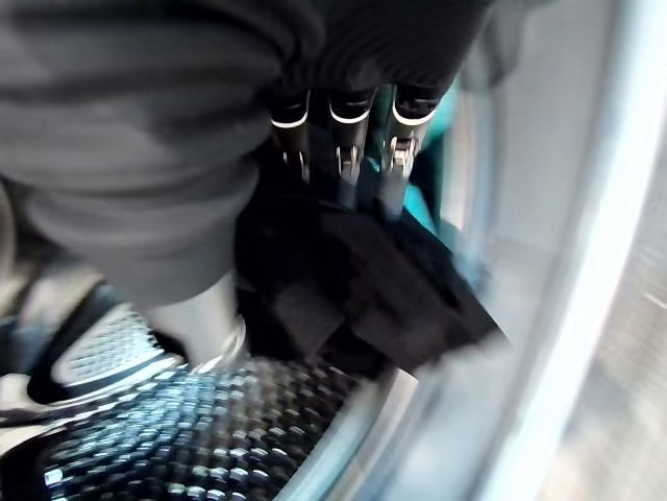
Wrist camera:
shallower of the spot at [228, 315] and the spot at [231, 221]:
spot at [231, 221]
closer one (the spot at [329, 207], the spot at [141, 257]):
spot at [141, 257]
farther target (the spot at [344, 362], the spot at [409, 57]):
spot at [344, 362]
